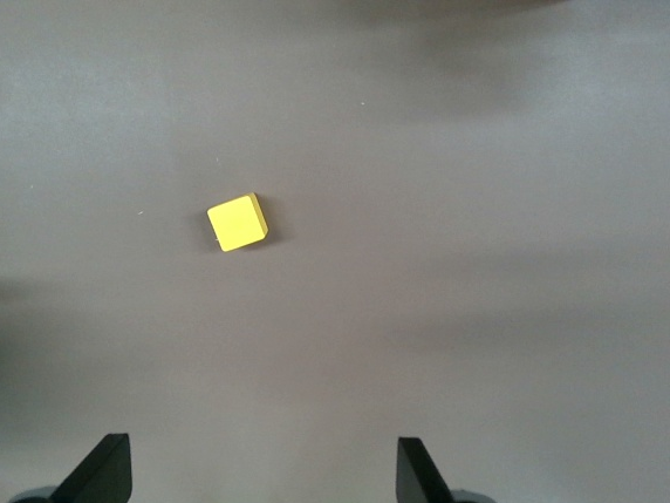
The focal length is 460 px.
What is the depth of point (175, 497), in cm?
64.6
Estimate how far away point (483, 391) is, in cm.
58.7
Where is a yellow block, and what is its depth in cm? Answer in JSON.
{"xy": [238, 222], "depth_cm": 49.0}
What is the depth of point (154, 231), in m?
0.54
